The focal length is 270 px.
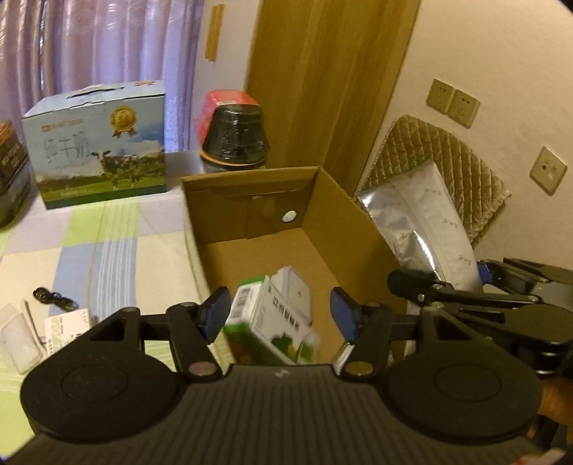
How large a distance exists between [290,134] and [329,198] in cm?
40.0

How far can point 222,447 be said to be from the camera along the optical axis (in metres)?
0.036

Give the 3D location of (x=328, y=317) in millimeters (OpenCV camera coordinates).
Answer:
(65, 126, 359)

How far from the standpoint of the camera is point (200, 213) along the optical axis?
365mm

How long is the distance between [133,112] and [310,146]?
54.1 centimetres

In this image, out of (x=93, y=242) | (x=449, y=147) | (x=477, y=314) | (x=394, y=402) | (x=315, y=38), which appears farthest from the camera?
(x=449, y=147)

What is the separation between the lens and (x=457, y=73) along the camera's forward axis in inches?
20.95

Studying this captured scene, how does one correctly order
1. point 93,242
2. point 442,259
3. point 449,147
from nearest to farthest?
point 442,259
point 93,242
point 449,147

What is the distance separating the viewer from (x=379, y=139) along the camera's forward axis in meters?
0.857

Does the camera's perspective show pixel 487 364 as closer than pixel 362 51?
Yes

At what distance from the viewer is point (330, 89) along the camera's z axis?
667mm

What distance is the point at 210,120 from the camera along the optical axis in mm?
427

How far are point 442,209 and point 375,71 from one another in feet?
2.288

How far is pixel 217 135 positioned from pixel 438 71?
66.2cm

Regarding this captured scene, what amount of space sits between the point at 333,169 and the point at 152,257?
690 mm

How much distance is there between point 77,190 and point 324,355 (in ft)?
1.648

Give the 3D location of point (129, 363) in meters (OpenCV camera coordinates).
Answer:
(-0.040, 0.035, 0.055)

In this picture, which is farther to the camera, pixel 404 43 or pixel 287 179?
pixel 404 43

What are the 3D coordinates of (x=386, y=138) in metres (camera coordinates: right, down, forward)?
(0.327, -0.279, 0.758)

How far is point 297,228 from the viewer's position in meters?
0.483

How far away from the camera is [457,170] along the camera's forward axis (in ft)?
1.877

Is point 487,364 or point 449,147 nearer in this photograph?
point 487,364

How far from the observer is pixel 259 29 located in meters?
0.482
